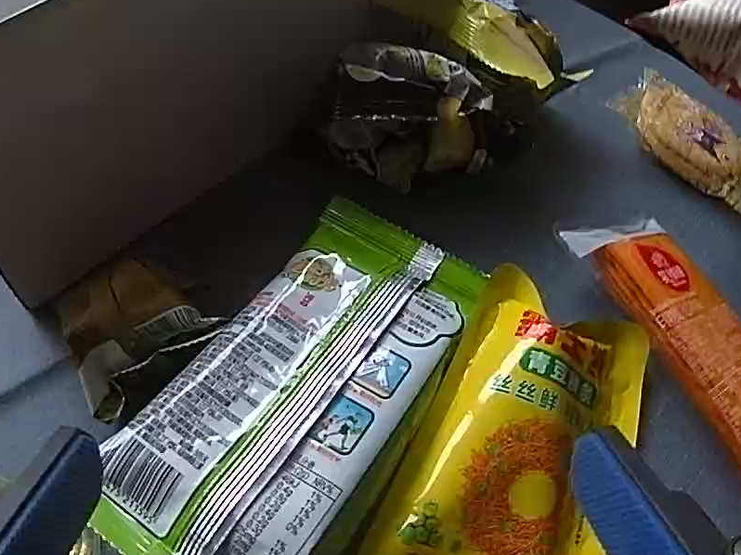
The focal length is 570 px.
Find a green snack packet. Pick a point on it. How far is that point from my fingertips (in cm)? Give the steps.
Where the fingertips would meet: pixel (340, 415), depth ≈ 13.1 cm
Green snack packet: pixel (251, 471), depth ≈ 14.4 cm
Forward = object depth − fingertip depth = 14.4 − 13.1 = 1.3 cm
Right of the fingertips ≈ -2.4 cm
Down from the fingertips ≈ 2.0 cm
Total distance = √(forward² + right² + down²) = √(1.3² + (-2.4)² + 2.0²) = 3.4 cm
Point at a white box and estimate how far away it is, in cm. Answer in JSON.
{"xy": [91, 52], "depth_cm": 17.3}
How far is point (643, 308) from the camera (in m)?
0.204
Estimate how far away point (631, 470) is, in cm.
8.9
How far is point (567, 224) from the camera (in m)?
0.255
